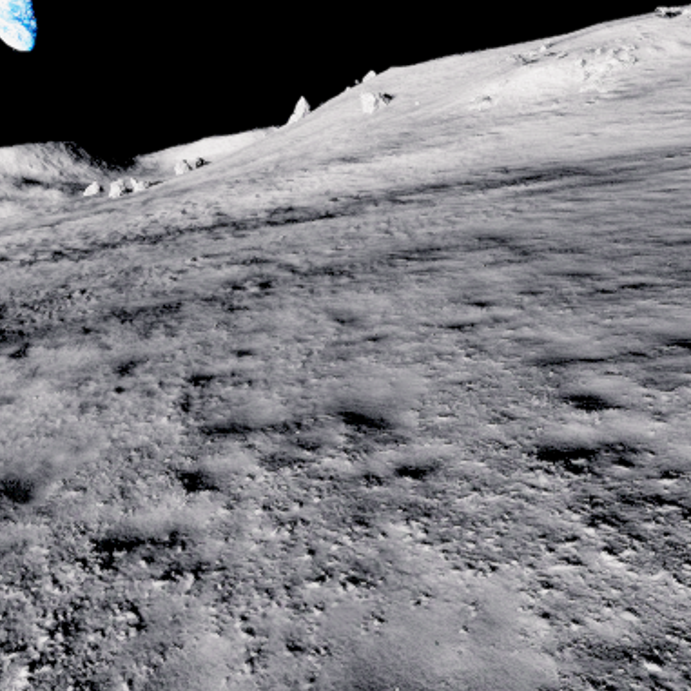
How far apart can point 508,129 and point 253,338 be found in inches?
1384

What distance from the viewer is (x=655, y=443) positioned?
4978 mm

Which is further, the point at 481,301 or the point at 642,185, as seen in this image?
the point at 642,185

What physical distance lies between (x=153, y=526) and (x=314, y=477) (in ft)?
5.15

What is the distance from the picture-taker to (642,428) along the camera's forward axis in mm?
5241

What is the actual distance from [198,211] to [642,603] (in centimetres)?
3992

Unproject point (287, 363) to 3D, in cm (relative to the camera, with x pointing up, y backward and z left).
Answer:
(-32, -895, 89)

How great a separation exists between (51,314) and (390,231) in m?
10.3

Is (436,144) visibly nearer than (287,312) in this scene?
No

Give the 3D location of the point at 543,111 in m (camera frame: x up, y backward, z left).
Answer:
(16.31, -42.44, -14.02)

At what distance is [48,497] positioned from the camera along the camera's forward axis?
6.31m

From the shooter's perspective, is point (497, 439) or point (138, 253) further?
point (138, 253)

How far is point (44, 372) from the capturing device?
36.7ft

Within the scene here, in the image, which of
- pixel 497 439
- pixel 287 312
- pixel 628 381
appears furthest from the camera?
pixel 287 312

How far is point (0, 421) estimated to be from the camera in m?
9.03

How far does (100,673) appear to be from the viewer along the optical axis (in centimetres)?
375

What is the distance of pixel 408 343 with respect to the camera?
343 inches

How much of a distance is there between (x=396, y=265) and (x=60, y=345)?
777cm

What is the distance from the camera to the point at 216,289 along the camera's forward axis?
15474mm

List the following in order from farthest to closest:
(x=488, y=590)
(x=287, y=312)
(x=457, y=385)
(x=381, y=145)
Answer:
(x=381, y=145) → (x=287, y=312) → (x=457, y=385) → (x=488, y=590)

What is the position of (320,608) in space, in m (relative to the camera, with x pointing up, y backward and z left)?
(-1.85, -3.91, 0.18)

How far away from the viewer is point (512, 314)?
9035mm

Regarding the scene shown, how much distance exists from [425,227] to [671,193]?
22.0 ft
